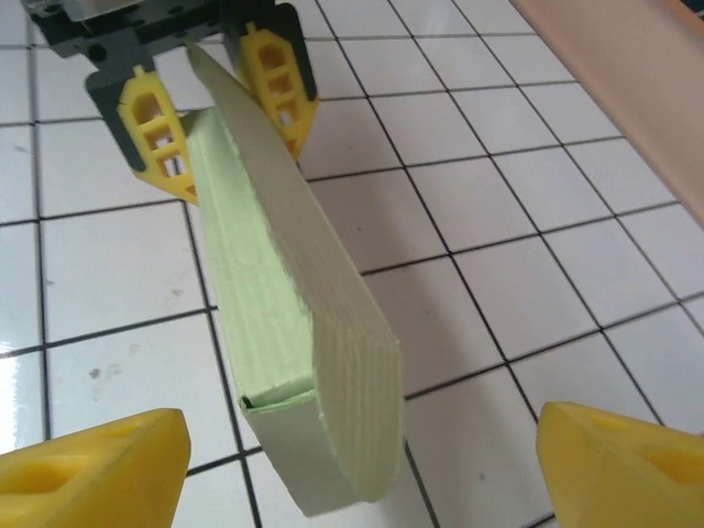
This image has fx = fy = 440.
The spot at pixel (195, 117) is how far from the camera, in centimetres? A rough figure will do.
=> 19 cm
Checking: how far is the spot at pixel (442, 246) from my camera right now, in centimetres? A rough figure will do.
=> 37 cm
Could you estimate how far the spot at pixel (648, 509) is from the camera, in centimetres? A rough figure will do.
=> 6 cm
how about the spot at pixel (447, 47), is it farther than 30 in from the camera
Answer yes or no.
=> no
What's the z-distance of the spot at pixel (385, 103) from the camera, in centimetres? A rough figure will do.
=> 46 cm
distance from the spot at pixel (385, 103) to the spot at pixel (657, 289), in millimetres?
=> 319 mm
